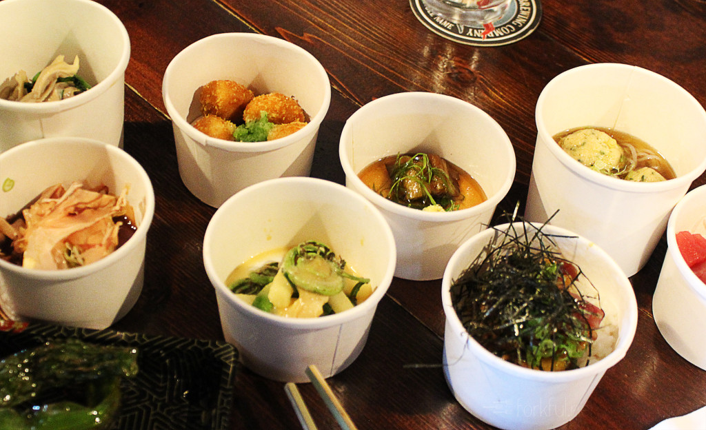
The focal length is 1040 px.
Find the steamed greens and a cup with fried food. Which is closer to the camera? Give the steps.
Steamed greens: pixel (302, 283), depth ≈ 54.0 cm
Cup with fried food: pixel (243, 112), depth ≈ 65.1 cm
Comparison: 54.0 < 65.1
Closer to the camera: steamed greens
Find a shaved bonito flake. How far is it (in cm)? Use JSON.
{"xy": [70, 227], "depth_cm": 55.2}
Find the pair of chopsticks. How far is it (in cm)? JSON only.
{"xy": [324, 395], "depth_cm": 51.2}
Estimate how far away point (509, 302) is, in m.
0.54
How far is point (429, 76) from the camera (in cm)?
72.5
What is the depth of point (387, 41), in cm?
74.7
